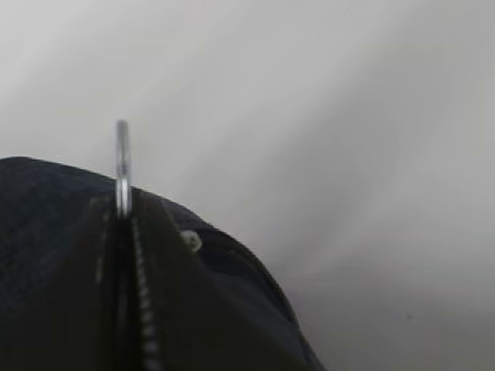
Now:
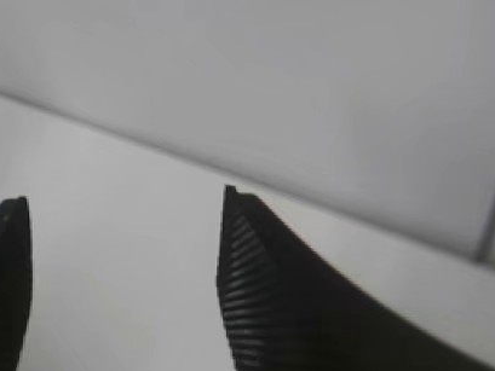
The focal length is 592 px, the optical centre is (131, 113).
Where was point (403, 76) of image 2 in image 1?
out of view
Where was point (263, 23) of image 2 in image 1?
out of view
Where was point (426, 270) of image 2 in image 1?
out of view
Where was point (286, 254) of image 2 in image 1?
on the gripper
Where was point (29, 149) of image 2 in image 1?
[349, 15]
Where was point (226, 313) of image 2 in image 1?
on the gripper
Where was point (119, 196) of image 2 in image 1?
[486, 73]
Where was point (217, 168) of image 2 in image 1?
out of view
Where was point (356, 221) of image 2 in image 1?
out of view
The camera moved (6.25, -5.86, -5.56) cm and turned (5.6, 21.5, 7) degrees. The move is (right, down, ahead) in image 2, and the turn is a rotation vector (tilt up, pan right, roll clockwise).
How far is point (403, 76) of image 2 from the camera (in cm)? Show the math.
Same point in image 1: out of view, so can't triangulate
Depth ≈ 26.8 cm
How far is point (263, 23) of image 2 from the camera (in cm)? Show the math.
Same point in image 1: out of view, so can't triangulate
Depth ≈ 29.4 cm
